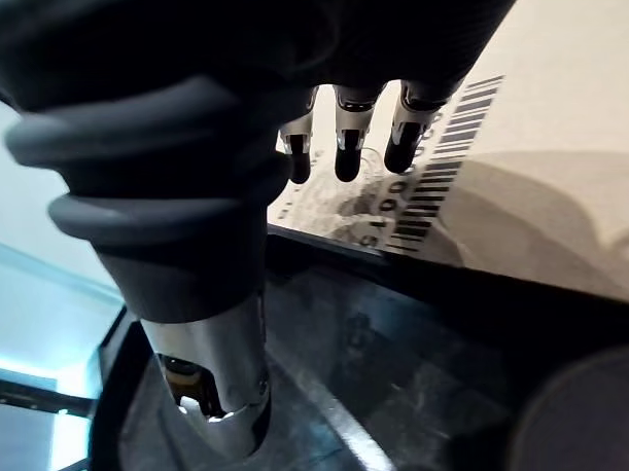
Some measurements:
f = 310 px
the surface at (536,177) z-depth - 12.3 cm.
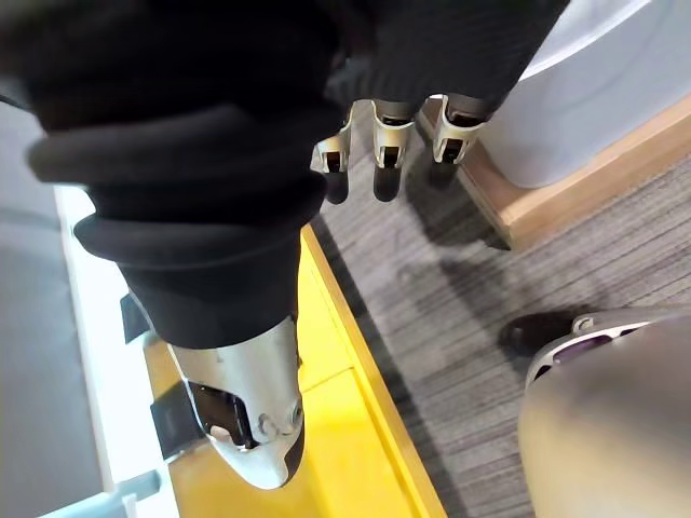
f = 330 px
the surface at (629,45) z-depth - 20.3 cm.
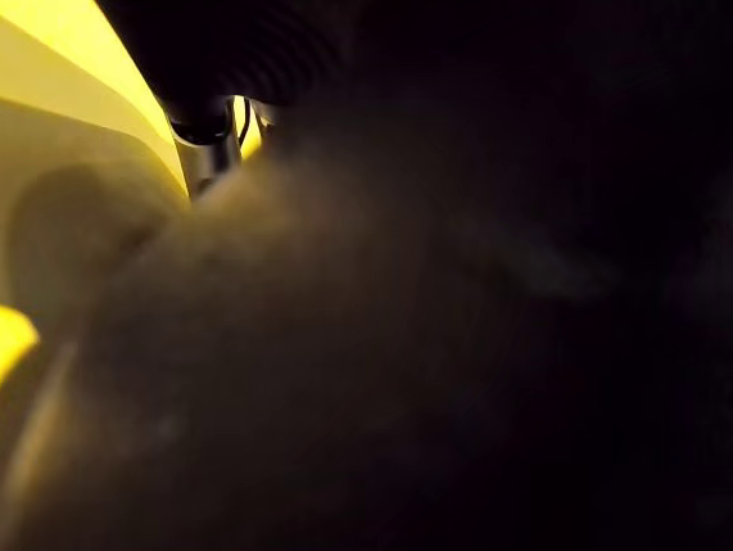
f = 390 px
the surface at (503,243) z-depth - 6.8 cm.
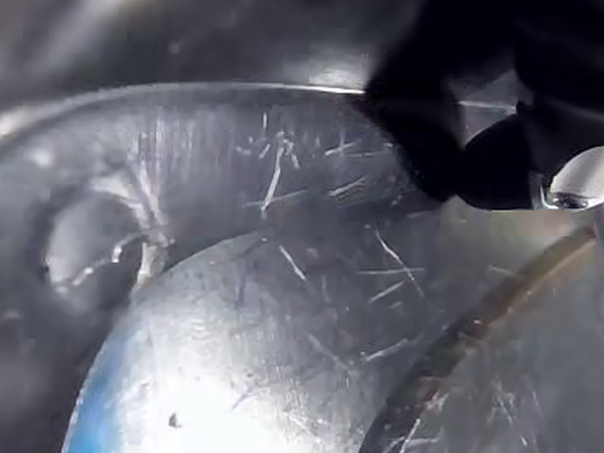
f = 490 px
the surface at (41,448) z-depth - 7.4 cm.
